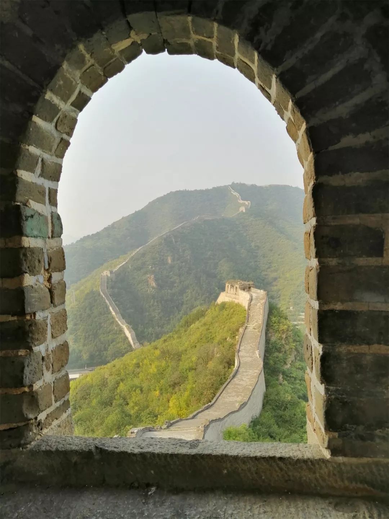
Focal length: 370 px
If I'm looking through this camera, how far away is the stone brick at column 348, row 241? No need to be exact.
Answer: It's roughly 6 ft from the lens.
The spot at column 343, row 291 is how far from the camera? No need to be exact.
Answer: Roughly 6 ft from the viewpoint.
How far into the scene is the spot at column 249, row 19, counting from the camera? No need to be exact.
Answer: 6 ft.
